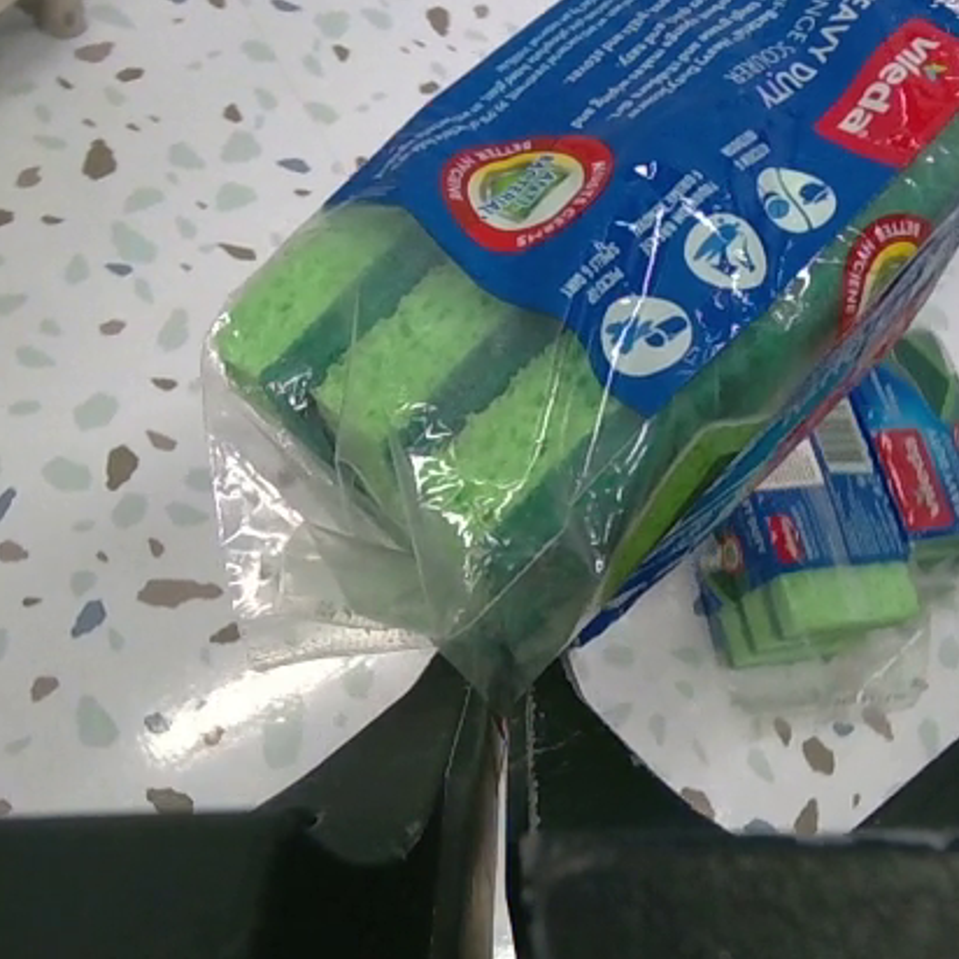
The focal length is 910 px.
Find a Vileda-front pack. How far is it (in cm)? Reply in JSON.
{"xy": [548, 338], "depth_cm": 11.0}
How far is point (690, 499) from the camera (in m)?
0.117
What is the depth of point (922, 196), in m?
0.120
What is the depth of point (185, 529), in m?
0.371
